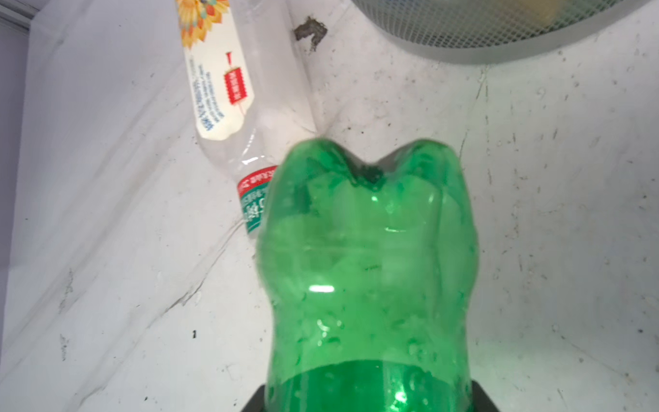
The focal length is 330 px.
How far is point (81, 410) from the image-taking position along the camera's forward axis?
1.114ft

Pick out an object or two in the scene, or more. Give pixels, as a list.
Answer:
- green bottle (368,283)

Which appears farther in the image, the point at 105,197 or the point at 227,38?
the point at 105,197

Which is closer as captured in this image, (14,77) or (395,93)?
(395,93)

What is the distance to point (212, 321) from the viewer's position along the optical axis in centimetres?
25.4

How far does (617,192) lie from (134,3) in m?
0.48

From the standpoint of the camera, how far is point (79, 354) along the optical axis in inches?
14.06

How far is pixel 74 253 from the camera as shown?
39.2 cm

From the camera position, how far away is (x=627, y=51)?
0.13 m

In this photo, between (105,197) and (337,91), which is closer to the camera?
(337,91)

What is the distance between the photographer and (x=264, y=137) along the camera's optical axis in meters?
0.18

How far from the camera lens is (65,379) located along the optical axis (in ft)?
1.20

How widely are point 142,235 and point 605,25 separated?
0.36m

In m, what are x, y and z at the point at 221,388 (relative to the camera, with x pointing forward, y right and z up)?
(0.240, -0.075, -0.121)

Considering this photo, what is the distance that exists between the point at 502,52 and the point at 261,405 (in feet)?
0.56

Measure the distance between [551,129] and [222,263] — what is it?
0.23 m

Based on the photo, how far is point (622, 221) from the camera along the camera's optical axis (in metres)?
0.12

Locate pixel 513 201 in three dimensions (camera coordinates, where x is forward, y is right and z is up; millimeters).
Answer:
(149, 90, 2)
